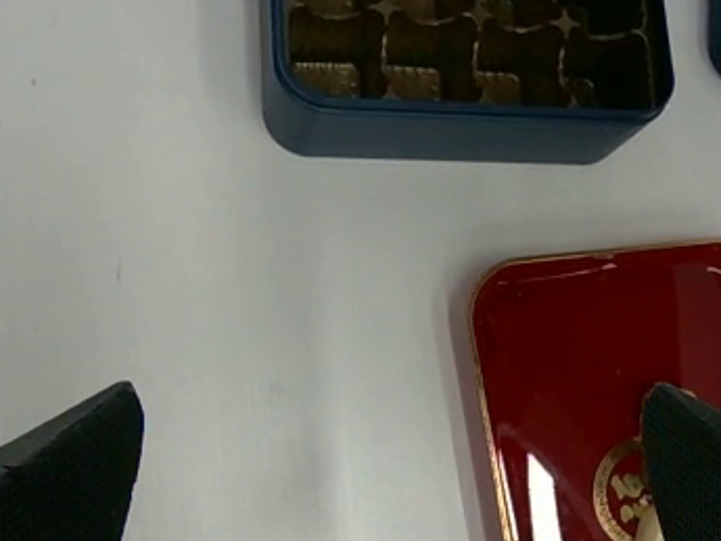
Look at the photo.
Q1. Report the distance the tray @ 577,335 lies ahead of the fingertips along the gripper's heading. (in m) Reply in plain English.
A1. Moving straight along its axis, the tool tip reaches the level of the tray @ 577,335 after 0.163 metres.

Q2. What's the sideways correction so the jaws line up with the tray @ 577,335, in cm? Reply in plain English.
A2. The sideways correction needed to align the end effector with the tray @ 577,335 is 8.6 centimetres to the right.

